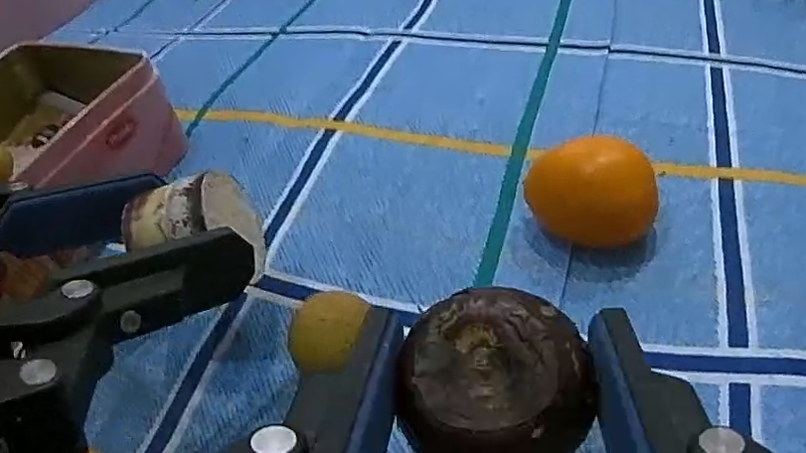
Compared with the small orange at (x=591, y=189), does the dark brown fruit at (x=497, y=395) need the focus ring turned more toward minimum focus?
yes
Pulled directly away from the camera, would the small orange at (x=591, y=189) lead the way ahead of the dark brown fruit at (x=497, y=395)?
yes
